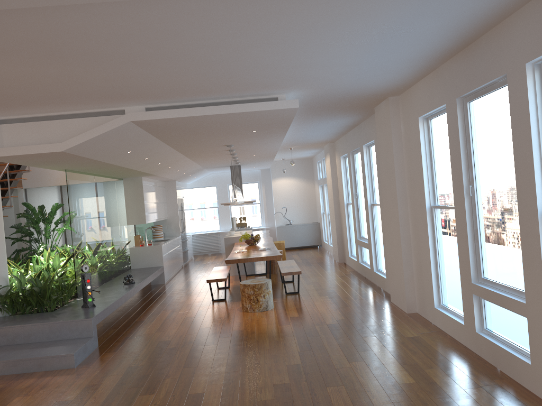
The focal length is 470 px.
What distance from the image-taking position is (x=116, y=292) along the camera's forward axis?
7.07 meters

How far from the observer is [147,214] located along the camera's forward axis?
10.0 metres

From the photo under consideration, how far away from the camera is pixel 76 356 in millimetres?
4926

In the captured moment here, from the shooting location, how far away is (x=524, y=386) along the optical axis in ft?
11.5

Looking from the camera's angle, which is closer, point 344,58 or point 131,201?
point 344,58

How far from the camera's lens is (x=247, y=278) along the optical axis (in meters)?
9.56

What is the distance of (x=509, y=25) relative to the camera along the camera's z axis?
10.8 feet

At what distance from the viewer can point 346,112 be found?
6670 mm

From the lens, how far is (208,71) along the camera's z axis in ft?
13.2

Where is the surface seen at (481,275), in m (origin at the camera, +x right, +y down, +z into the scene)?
(1.88, 0.64, 4.19)

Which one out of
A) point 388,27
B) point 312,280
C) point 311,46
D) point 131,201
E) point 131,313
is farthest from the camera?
point 131,201

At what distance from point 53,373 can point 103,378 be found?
669 millimetres

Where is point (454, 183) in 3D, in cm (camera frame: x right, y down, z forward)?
(173, -19, 443)

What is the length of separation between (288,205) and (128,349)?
9456 millimetres

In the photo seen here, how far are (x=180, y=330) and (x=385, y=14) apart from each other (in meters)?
4.52

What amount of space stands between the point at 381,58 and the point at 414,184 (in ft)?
6.30

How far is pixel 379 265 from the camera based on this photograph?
25.6 ft

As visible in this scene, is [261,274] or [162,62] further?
[261,274]

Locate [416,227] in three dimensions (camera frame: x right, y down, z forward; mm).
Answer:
(1735, 288, 5606)

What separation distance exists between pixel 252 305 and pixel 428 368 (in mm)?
3019

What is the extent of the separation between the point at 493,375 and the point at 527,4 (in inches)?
110

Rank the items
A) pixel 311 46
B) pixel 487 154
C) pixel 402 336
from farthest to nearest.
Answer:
pixel 402 336 > pixel 487 154 > pixel 311 46

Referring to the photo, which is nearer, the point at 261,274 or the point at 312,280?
the point at 312,280
